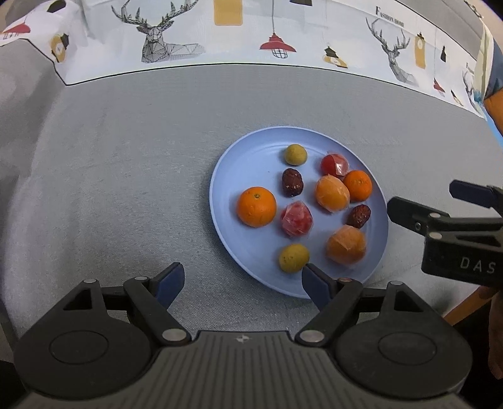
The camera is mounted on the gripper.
Which way should a virtual pan shift the view, left or right, so that the grey cloth @ (x=110, y=162) drifts toward the centre? Return JSON. Answer: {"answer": "left"}
To set a sponge in the opposite half of the image from the part of the grey cloth @ (x=110, y=162), should the robot put it in the left or right half? Return JSON. Answer: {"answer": "right"}
